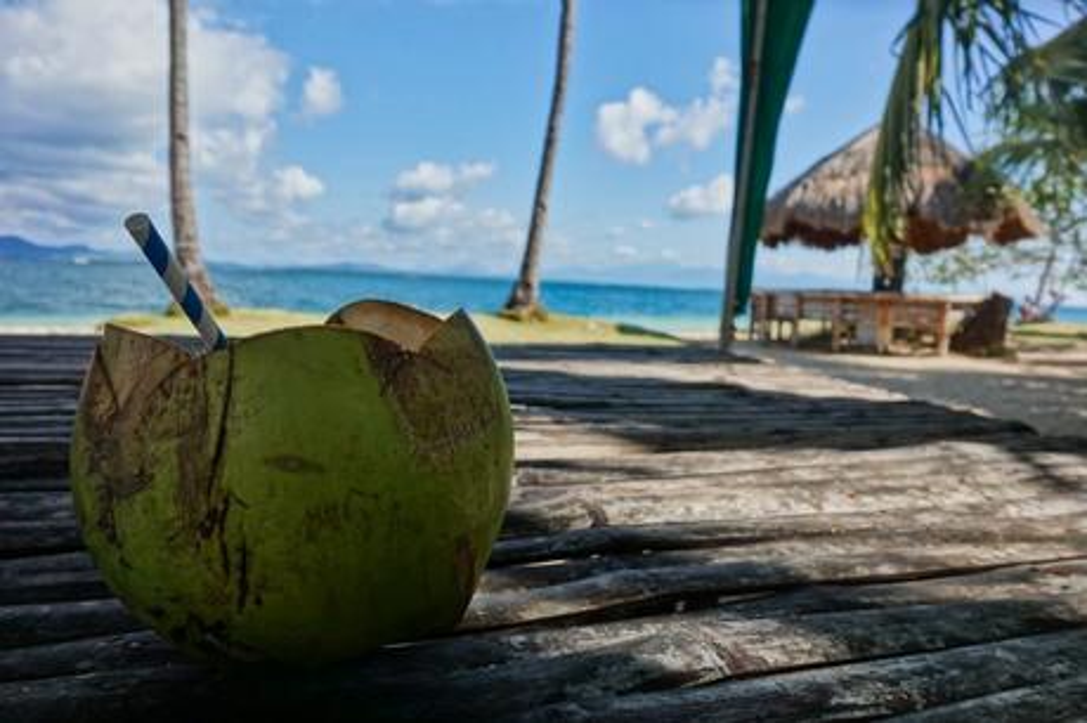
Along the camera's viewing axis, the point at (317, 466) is 0.49 m out.
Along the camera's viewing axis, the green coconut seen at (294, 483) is 0.49 m out.
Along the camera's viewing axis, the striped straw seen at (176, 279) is 0.52 m out.
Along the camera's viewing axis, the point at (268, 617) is 0.50 m out.
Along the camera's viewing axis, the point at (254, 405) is 0.49 m out.
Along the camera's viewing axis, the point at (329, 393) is 0.49 m out.
